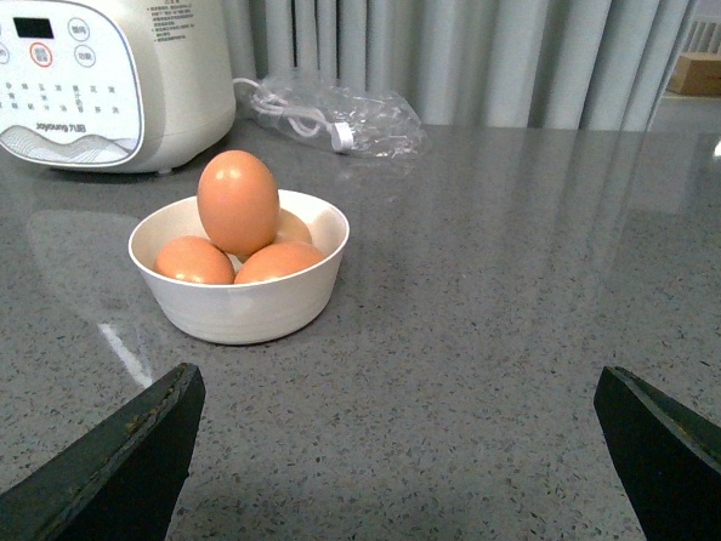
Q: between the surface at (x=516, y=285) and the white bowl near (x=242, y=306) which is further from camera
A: The surface at (x=516, y=285), it's more distant.
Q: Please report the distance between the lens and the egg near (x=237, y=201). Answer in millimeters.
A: That's 241 mm.
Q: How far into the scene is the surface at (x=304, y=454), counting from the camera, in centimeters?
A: 19.9 cm.
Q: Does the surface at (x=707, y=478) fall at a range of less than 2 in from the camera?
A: No
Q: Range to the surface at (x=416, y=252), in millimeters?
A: 348 mm from the camera.
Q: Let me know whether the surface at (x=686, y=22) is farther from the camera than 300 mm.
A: Yes
